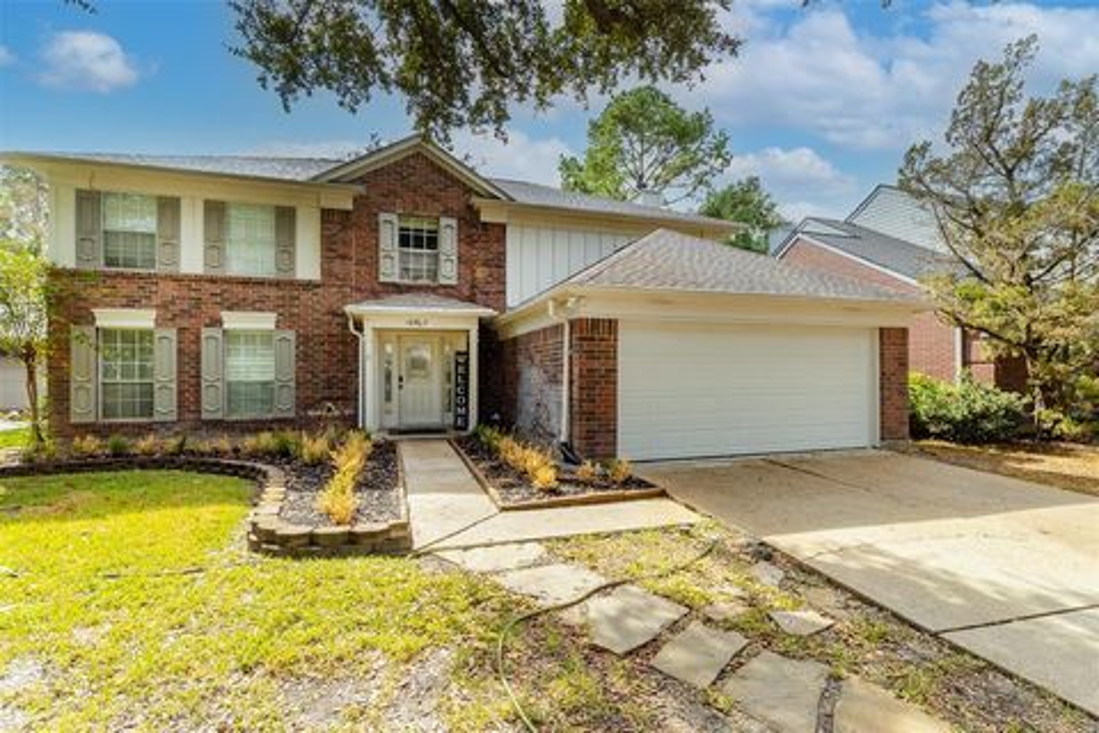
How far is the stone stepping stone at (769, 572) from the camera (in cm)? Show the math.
Edges: (753, 565), (780, 583)
Actual size ~ 25.4 cm
Apparent size = sqrt((780 - 753)**2 + (583 - 565)**2) = 32 px
Focal length ~ 570 px
Depth = focal length * actual size / apparent size = 570 * 25.4 / 32 = 452.4 cm
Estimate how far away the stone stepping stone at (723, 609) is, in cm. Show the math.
Edges: (703, 609), (750, 608)
Actual size ~ 30.6 cm
Apparent size = sqrt((750 - 703)**2 + (609 - 608)**2) = 47 px
Depth = focal length * actual size / apparent size = 570 * 30.6 / 47 = 371.1 cm
